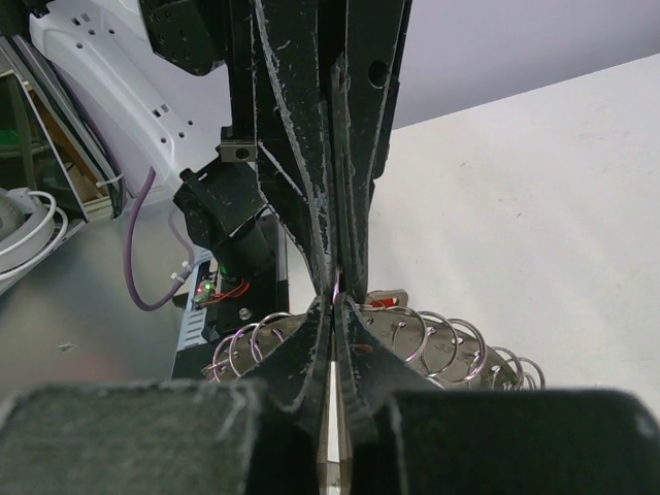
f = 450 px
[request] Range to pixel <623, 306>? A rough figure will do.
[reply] 37 centimetres
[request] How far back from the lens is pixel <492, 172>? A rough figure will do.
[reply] 57 centimetres
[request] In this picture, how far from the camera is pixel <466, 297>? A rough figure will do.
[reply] 42 centimetres
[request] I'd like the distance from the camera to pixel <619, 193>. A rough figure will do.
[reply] 48 centimetres
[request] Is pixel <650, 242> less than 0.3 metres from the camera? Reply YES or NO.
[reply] NO
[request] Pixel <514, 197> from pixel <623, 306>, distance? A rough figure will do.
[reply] 19 centimetres
